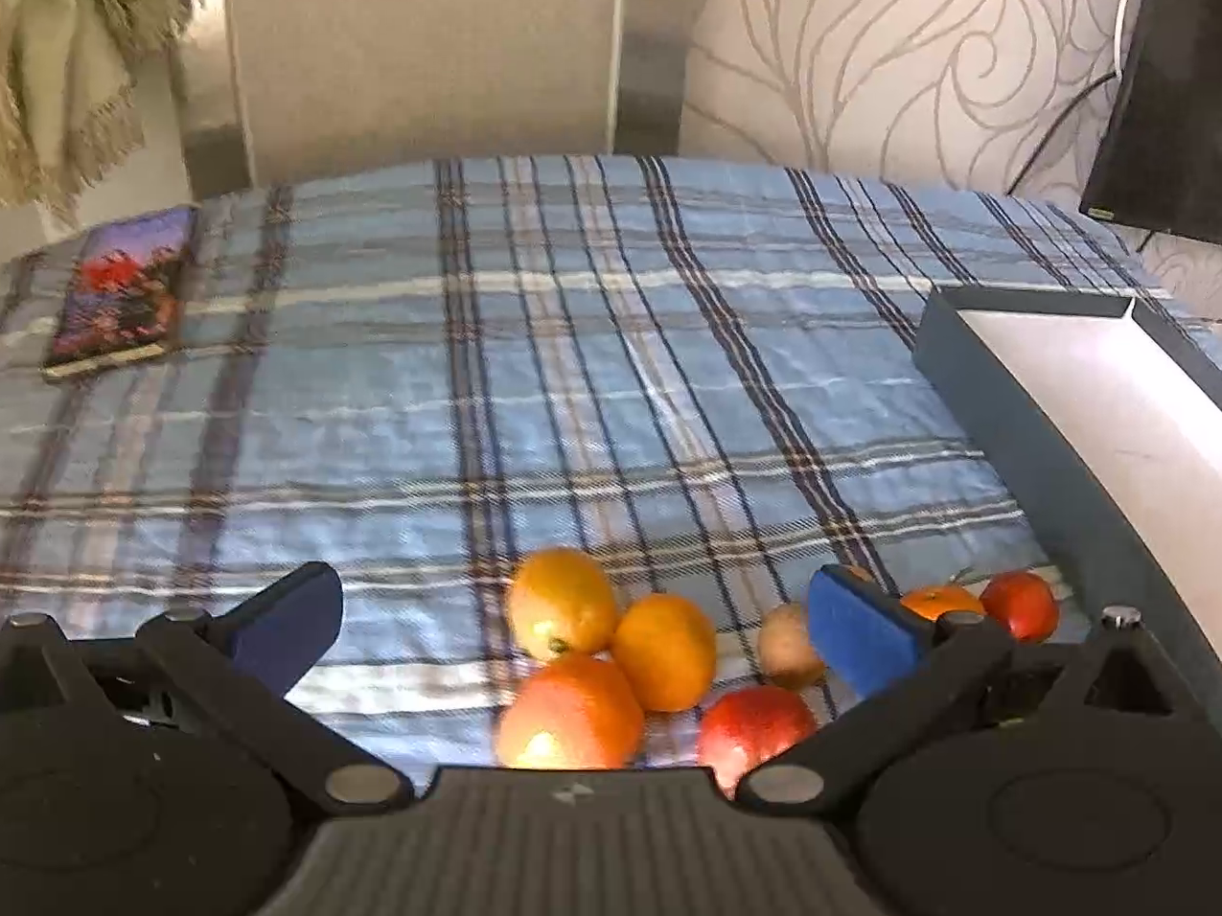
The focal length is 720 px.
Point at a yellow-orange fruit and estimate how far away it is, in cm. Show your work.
Location: (563, 602)
Edge pixels: (506, 615), (615, 591)
Apparent size = √((615 - 506)² + (615 - 591)²) = 112 px
Actual size ≈ 3.1 cm
Distance from the camera = focal length × actual size / apparent size = 720 × 3.1 / 112 = 19.9 cm
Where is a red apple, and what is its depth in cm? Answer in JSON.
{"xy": [754, 726], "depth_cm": 16.0}
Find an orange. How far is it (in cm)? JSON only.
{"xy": [663, 650], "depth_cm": 18.3}
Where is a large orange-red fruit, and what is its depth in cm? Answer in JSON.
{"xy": [569, 717], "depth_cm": 15.8}
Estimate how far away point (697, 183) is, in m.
0.43
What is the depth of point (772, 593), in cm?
22.5
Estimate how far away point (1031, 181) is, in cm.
64.0
